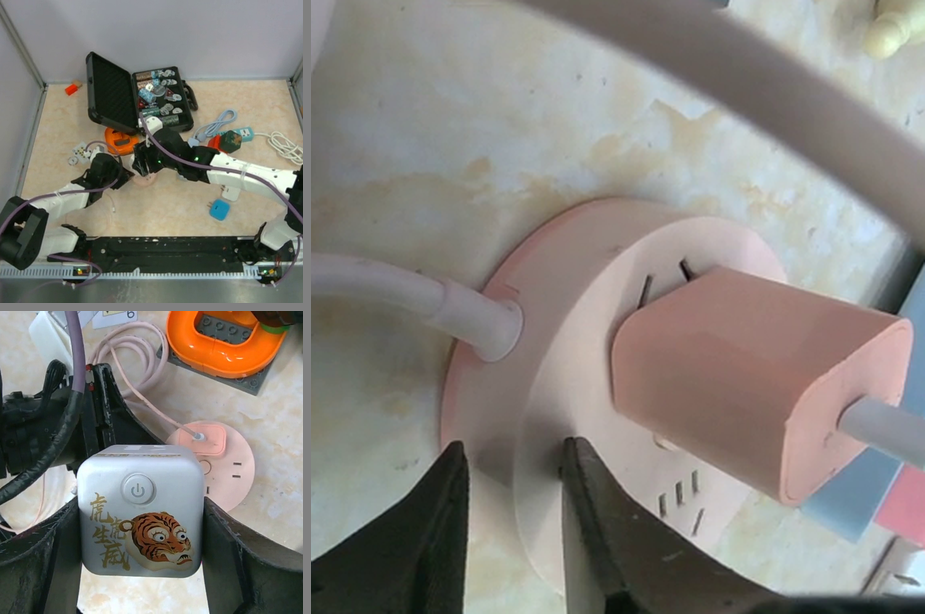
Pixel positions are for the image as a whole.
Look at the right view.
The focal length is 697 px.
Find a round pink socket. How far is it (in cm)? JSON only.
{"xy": [548, 381], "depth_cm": 13.8}
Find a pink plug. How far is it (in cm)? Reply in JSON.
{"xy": [757, 373], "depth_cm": 12.0}
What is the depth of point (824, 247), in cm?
25.1
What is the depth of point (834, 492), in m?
0.266
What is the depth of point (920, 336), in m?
0.272
